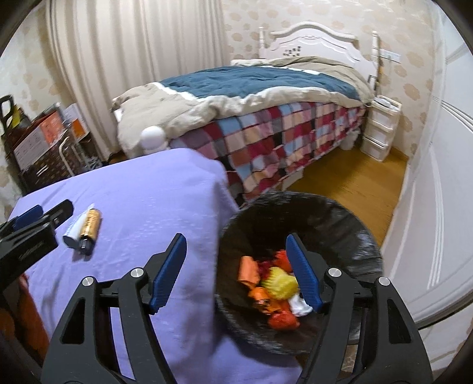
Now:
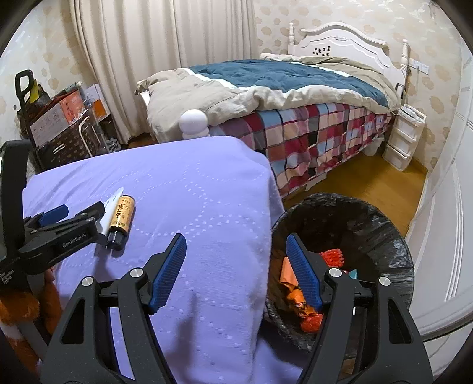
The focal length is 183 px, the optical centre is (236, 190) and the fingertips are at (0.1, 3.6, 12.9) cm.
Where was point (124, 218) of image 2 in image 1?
[91, 228]
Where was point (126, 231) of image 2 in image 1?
[93, 238]
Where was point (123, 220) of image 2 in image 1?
[90, 229]
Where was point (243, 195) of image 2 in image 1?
[186, 200]
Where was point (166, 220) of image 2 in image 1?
[123, 227]
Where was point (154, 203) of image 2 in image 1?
[115, 214]
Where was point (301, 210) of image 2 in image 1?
[254, 210]
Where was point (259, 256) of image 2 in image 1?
[199, 254]
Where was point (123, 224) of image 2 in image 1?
[91, 232]
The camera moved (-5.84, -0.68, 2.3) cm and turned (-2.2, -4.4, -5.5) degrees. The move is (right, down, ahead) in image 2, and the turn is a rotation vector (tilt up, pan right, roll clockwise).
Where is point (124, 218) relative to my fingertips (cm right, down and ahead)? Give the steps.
Match in image 1: (91, 228)
Lens distortion: too large to triangulate
Depth by eye: about 18.0 cm
Right of the camera: about -13.0 cm
Down from the camera: about 3.2 cm
From the fingertips = (right, down, depth) - fingertips = (-13.0, 3.2, 18.0) - (0.1, 3.6, 12.9) = (-13.1, -0.4, 5.1) cm
Would closing now pinch that exact spot? no
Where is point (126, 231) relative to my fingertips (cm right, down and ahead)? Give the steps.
Match in image 1: (93, 238)
Lens distortion: too large to triangulate
Depth by eye: about 17.5 cm
Right of the camera: about -12.5 cm
Down from the camera: about 4.6 cm
From the fingertips = (right, down, depth) - fingertips = (-12.5, 4.6, 17.5) - (0.1, 3.6, 12.9) = (-12.6, 1.0, 4.6) cm
Would closing now pinch that exact spot? no
